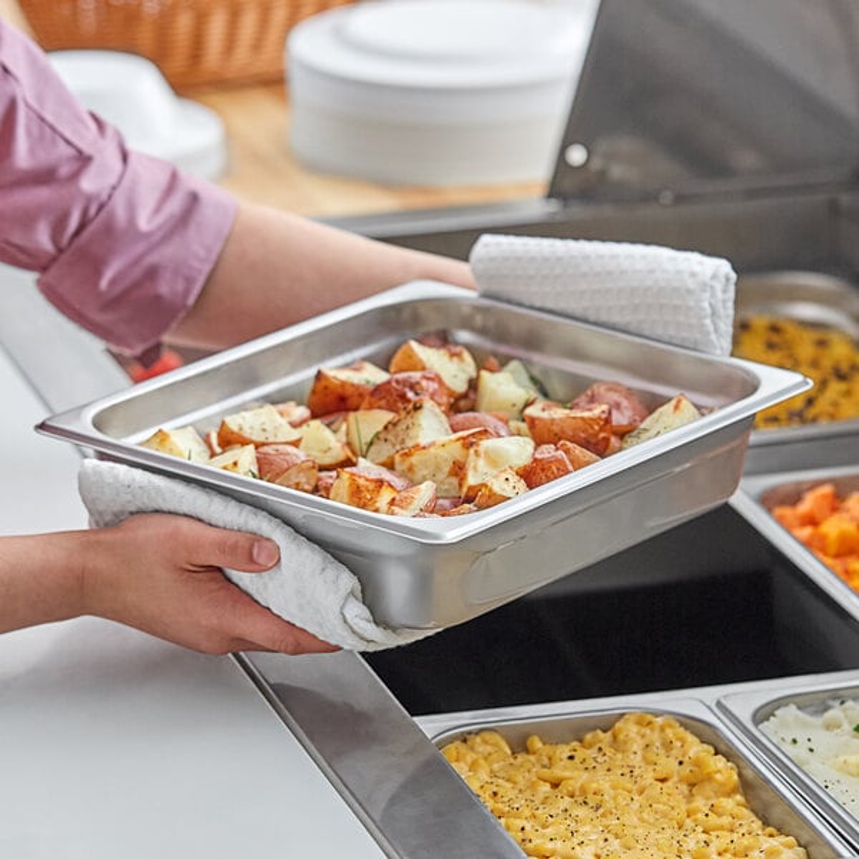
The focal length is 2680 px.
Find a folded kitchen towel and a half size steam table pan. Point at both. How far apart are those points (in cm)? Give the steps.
Folded kitchen towel: at (274, 589), depth ≈ 139.1 cm
Half size steam table pan: at (497, 533), depth ≈ 134.1 cm
Gap across the image ≈ 11.9 cm
Depth gap = 139.1 - 134.1 = 5.0 cm
Total distance = √(gap across the image² + depth gap²) = √(11.9² + 5.0²) = 12.9 cm
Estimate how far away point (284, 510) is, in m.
1.377
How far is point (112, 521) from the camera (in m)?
1.461
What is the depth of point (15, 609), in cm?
147.4
